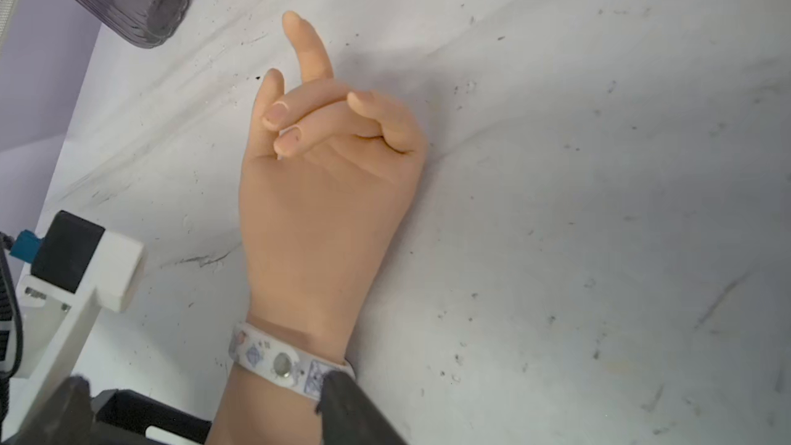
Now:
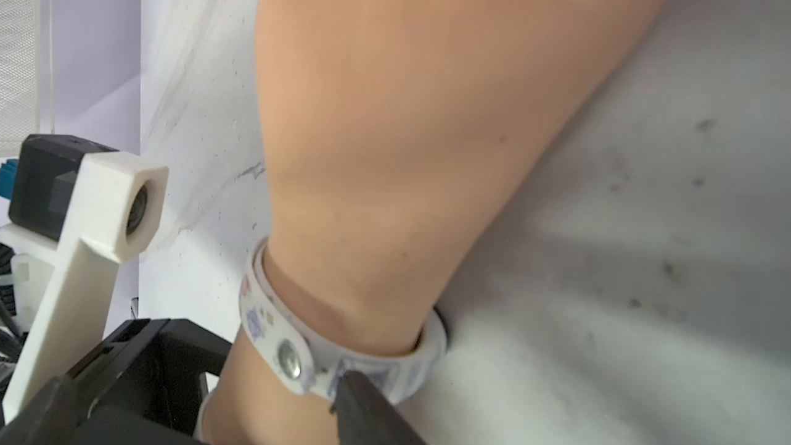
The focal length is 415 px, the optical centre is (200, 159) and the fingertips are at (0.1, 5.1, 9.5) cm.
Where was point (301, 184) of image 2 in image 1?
[277, 266]
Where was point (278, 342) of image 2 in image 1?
[275, 358]
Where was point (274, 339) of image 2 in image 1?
[271, 357]
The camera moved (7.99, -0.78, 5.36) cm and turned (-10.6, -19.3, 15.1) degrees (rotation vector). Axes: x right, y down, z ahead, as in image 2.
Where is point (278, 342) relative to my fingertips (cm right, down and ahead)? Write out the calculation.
In image 1: (275, 358)
Lens distortion: small
Without the rotation = (275, 358) rotated by (10.6, 19.3, -15.1) degrees = (469, 245)
Disparity in x = 469 - 278 = 191 px
Pixels from centre = 469 - 200 = 269 px
Depth = (focal length · move right - pixels from centre · move ahead) / disparity = (415 · 7.99 - 269 · 5.36) / 191 = (3315.85 - 1441.84) / 191 = 1874.01 / 191 = 9.8 cm
Right of the camera ≈ 1.9 cm
Down from the camera ≈ 4.1 cm
From the fingertips = (right, down, depth) - fingertips = (1.9, 4.1, 9.8) - (0.1, 5.1, 9.5) = (1.8, -1.0, 0.3) cm
If I closed now, would that point be between the fingertips? maybe
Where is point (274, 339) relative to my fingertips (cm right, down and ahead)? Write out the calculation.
In image 1: (271, 357)
Lens distortion: small
Without the rotation = (271, 357) rotated by (10.6, 19.3, -15.1) degrees = (464, 245)
Disparity in x = 464 - 274 = 190 px
Pixels from centre = 464 - 200 = 264 px
Depth = (focal length · move right - pixels from centre · move ahead) / disparity = (415 · 7.99 - 264 · 5.36) / 190 = (3315.85 - 1415.04) / 190 = 1900.81 / 190 = 10.0 cm
Right of the camera ≈ 1.8 cm
Down from the camera ≈ 4.0 cm
From the fingertips = (right, down, depth) - fingertips = (1.8, 4.0, 10.0) - (0.1, 5.1, 9.5) = (1.7, -1.1, 0.5) cm
If I closed now, would that point be between the fingertips? maybe
